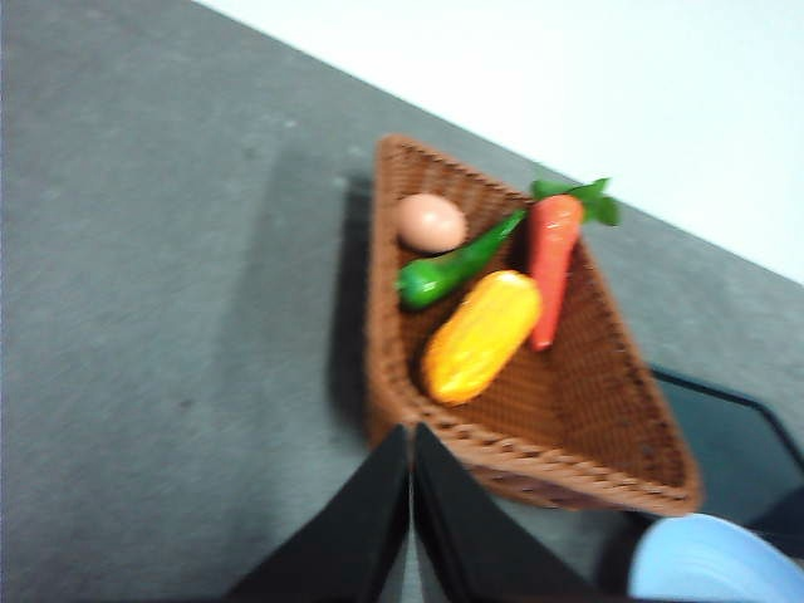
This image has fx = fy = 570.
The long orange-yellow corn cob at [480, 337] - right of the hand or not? Yes
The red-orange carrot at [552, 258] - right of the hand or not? Yes
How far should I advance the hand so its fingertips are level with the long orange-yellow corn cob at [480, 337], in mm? About 190 mm along the axis.
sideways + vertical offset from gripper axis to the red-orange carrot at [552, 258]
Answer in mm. Move the gripper 109 mm right and 54 mm down.
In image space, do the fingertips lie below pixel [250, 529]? No.
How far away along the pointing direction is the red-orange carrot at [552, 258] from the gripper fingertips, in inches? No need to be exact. 13 in or so.
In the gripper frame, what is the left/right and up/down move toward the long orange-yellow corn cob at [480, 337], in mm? You'd move 38 mm right and 61 mm down.
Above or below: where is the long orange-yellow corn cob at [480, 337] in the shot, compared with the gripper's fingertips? The long orange-yellow corn cob at [480, 337] appears above the gripper's fingertips in the shot.
